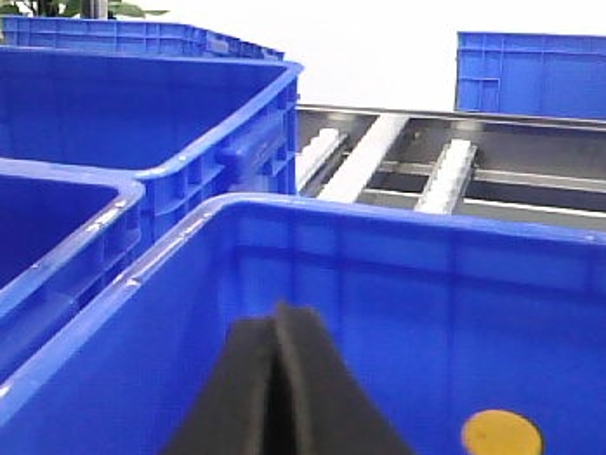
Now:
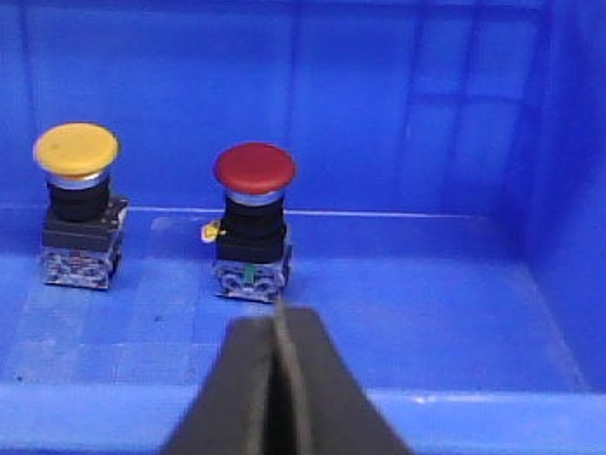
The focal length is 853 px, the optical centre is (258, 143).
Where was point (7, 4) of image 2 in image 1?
[439, 284]
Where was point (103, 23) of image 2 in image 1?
[528, 310]
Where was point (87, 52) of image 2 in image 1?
[509, 334]
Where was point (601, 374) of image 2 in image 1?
out of view
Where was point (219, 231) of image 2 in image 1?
out of view
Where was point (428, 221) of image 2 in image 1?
out of view
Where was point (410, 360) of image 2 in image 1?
out of view
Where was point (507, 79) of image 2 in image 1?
out of view
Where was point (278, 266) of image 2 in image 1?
out of view
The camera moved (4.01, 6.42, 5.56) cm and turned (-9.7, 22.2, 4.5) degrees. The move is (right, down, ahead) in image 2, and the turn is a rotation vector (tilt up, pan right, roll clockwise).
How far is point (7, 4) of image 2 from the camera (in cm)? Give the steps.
Same point in image 1: (439, 284)
Lens distortion: small
With the camera's turn undone = (439, 284) rotated by (9.7, -22.2, -4.5) degrees = (108, 135)
Shift in y = 135 - 4 = 131 px
Pixels from centre = 135 - 143 = -8 px
Depth = (focal length * move down - pixels from centre * move ahead) / shift = (853 * 6.42 - (-8) * 5.56) / 131 = (5476.26 - (-44.48)) / 131 = 5520.74 / 131 = 42.1 cm
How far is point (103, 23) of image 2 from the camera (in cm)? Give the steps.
Same point in image 1: (528, 310)
Lens distortion: small
With the camera's turn undone = (528, 310) rotated by (9.7, -22.2, -4.5) degrees = (193, 150)
Shift in y = 150 - 23 = 127 px
Pixels from centre = 150 - 143 = 7 px
Depth = (focal length * move down - pixels from centre * move ahead) / shift = (853 * 6.42 - 7 * 5.56) / 127 = (5476.26 - 38.92) / 127 = 5437.34 / 127 = 42.8 cm
